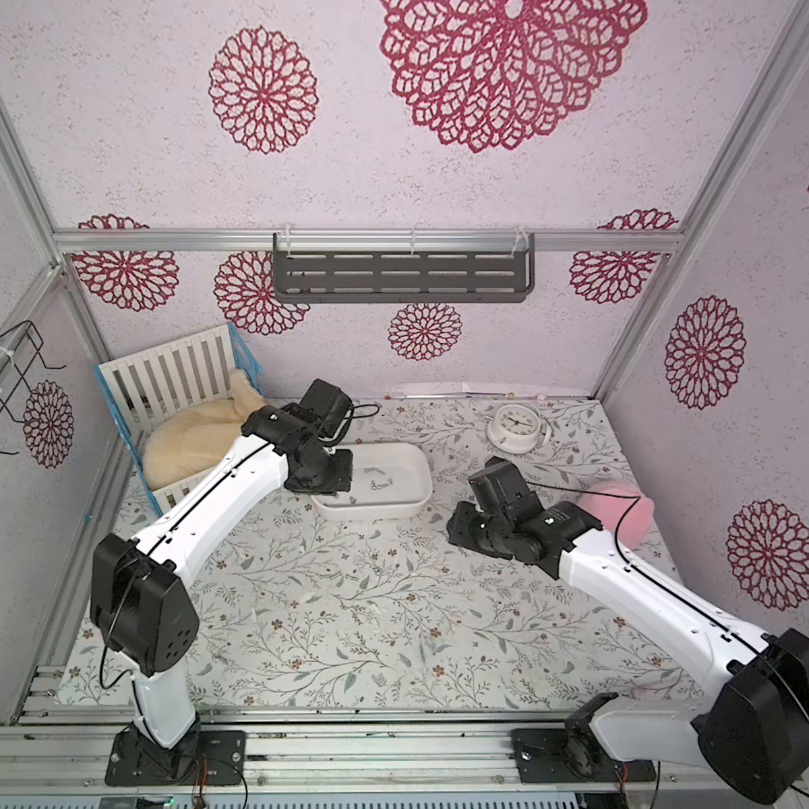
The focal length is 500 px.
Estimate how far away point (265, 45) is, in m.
0.74
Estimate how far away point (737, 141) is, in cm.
81.0
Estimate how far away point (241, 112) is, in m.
0.81
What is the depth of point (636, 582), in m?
0.50
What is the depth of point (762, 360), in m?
0.82
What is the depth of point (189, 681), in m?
0.83
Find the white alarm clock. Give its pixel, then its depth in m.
(513, 428), 1.128 m
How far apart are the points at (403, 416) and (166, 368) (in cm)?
55.1
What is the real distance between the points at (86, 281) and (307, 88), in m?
0.57
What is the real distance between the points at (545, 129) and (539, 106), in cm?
3.8
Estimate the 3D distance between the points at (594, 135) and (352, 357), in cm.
61.8
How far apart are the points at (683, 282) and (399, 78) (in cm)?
66.9
